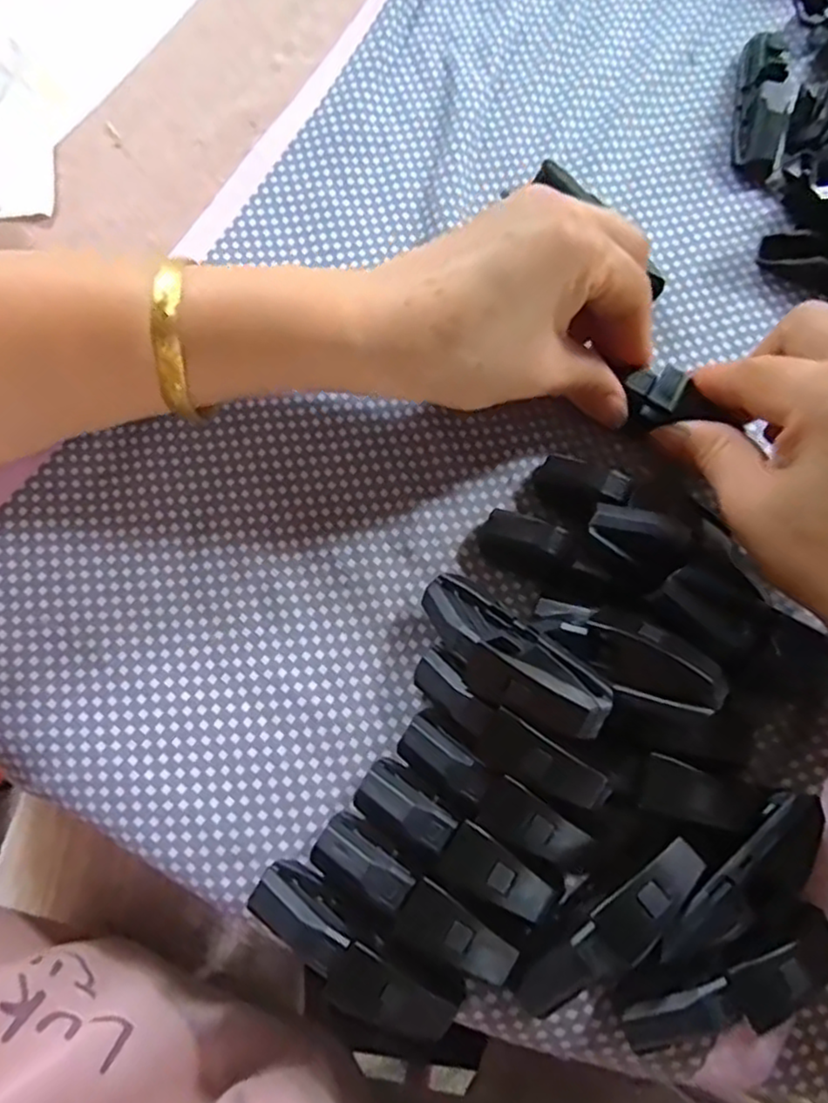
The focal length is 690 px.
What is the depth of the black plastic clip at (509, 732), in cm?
22.3
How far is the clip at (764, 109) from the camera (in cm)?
30.9
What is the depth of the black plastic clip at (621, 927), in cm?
21.7
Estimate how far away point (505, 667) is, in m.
0.22
